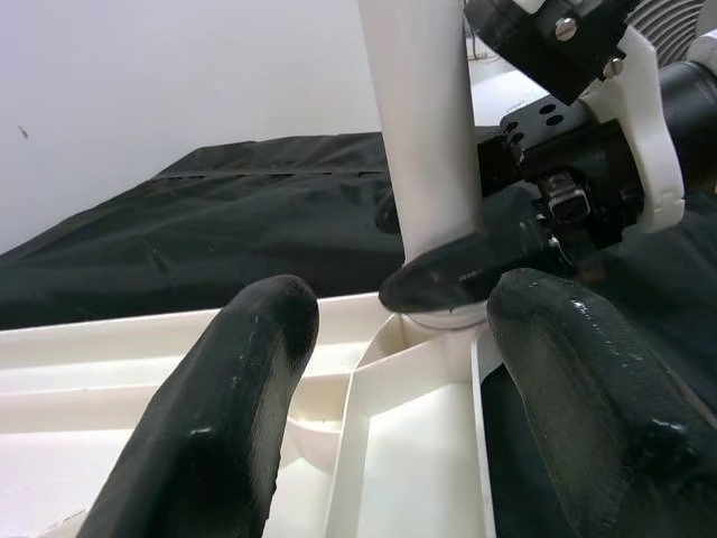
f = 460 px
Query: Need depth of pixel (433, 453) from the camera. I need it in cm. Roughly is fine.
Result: 18 centimeters.
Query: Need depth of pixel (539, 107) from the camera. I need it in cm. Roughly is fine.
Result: 18 centimeters.
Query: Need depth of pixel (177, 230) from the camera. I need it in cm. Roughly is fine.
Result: 38 centimeters.
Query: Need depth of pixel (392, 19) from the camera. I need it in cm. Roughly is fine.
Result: 15 centimeters.
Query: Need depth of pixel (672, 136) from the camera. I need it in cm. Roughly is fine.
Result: 15 centimeters.
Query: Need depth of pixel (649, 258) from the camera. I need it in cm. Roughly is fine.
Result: 25 centimeters.
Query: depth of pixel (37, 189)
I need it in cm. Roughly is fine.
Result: 46 centimeters.
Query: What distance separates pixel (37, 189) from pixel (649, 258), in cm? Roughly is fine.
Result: 53 centimeters.
